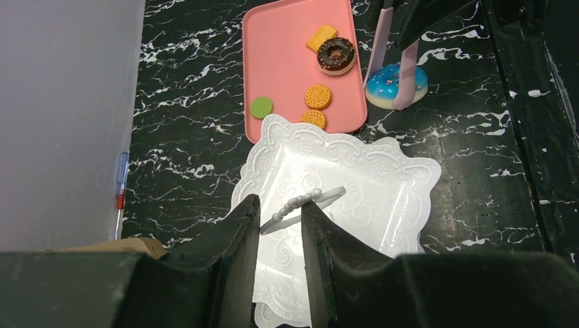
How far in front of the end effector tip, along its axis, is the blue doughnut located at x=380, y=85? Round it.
About 19 cm.
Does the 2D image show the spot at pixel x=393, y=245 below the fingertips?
Yes.
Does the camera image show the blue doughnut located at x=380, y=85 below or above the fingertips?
The blue doughnut located at x=380, y=85 appears above the fingertips in the camera image.
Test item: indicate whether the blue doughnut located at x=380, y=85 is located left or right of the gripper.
Right, I think.
